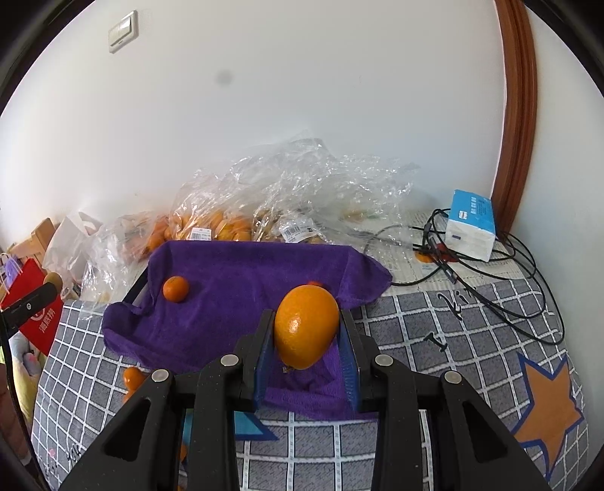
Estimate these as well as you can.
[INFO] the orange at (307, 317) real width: 3 centimeters.
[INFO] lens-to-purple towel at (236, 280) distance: 33 centimeters.
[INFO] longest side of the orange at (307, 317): 4 centimeters.
